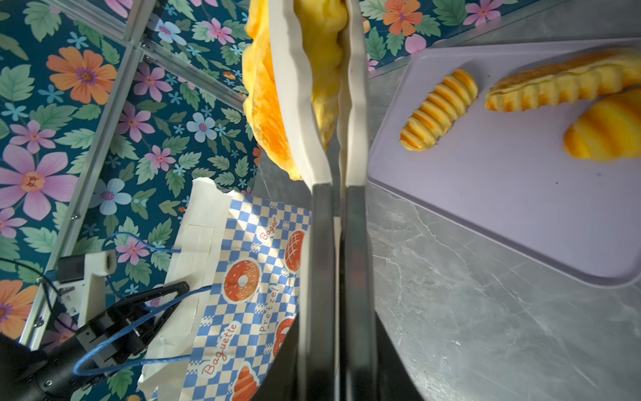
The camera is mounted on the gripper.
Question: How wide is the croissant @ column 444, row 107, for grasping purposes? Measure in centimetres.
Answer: approximately 5.9 cm

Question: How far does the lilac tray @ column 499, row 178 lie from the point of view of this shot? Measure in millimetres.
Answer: approximately 328 mm

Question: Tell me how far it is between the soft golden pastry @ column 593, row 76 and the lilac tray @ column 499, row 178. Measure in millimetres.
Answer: approximately 140 mm

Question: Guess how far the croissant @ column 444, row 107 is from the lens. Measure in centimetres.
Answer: approximately 36.8 cm

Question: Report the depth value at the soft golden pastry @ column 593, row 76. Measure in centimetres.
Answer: approximately 25.3 cm

